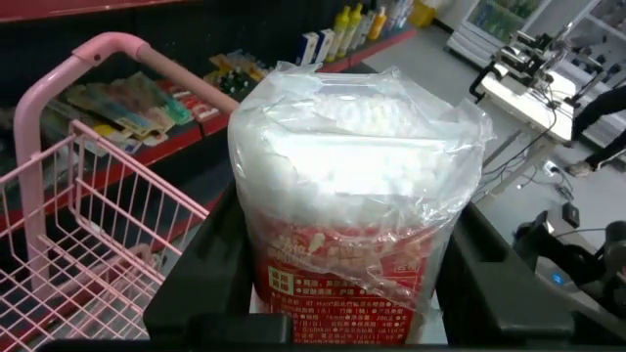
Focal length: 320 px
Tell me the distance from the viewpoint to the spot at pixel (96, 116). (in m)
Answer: 0.799 m.
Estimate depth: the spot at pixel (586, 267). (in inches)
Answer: 59.4 in.
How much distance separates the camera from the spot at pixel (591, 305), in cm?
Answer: 138.7 cm.
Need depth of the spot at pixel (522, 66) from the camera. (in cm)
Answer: 125.2 cm.
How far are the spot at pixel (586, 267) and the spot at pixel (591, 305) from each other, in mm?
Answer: 198 mm.
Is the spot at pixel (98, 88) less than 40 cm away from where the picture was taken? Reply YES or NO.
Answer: NO.
